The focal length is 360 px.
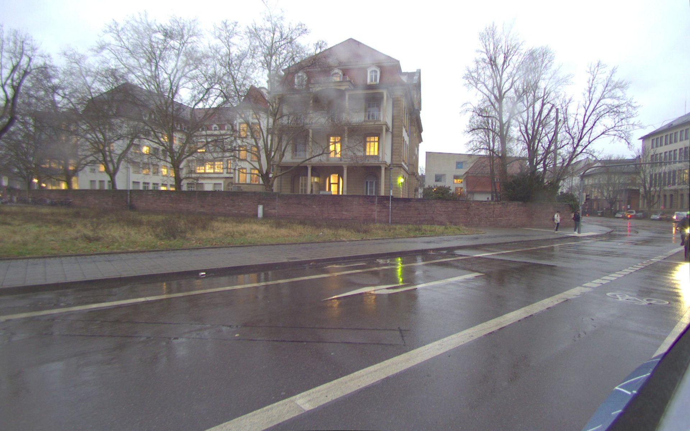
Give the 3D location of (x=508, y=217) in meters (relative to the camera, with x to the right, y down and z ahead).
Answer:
(15.00, 0.54, 31.89)

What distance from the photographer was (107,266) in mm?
7997

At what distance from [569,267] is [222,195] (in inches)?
1203

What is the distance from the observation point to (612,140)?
32.3 meters

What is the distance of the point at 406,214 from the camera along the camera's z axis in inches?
1202

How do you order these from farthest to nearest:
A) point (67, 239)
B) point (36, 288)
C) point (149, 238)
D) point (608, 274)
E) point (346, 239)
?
point (346, 239) > point (149, 238) > point (67, 239) > point (608, 274) > point (36, 288)

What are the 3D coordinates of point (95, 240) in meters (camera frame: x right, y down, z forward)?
(-7.37, 0.83, 10.72)

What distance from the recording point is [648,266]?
10453 millimetres

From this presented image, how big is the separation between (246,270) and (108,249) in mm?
4054

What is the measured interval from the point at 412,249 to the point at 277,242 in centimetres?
497

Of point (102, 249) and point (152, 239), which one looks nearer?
point (102, 249)

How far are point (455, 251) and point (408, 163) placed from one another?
37.9 meters

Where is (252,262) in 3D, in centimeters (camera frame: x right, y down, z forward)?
(-230, 127, 930)

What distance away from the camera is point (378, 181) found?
43.6 metres

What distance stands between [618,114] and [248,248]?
34.1 m

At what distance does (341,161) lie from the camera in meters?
41.4

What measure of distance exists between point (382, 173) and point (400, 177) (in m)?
3.43

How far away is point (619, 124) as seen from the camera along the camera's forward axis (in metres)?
30.9

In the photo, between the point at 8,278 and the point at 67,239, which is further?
the point at 67,239

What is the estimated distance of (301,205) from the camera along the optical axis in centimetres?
3223

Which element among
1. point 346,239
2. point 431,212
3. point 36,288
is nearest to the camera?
point 36,288

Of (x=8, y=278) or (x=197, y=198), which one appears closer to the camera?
(x=8, y=278)

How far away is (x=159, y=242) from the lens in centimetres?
1122
